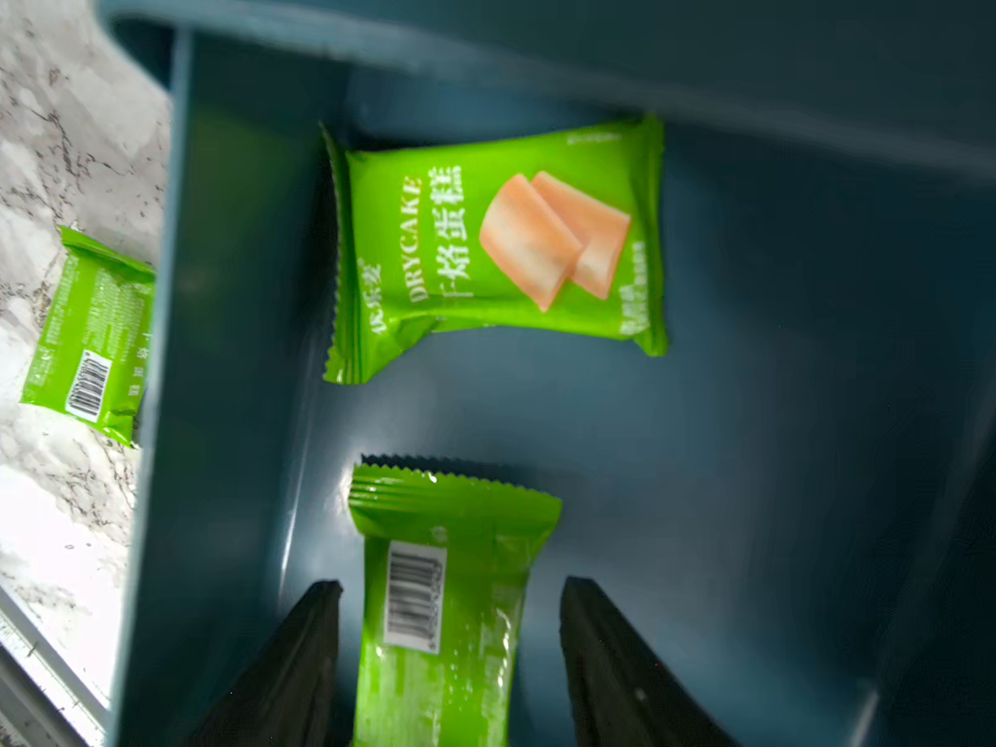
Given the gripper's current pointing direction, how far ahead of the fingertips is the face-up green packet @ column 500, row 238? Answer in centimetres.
I'd say 3.2 centimetres.
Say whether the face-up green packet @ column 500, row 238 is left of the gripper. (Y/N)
N
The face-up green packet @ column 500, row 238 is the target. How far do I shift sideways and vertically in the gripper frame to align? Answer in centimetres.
Move 1.2 centimetres right and 7.1 centimetres up.
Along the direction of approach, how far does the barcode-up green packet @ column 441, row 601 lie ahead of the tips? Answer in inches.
0.3 inches in the pointing direction.
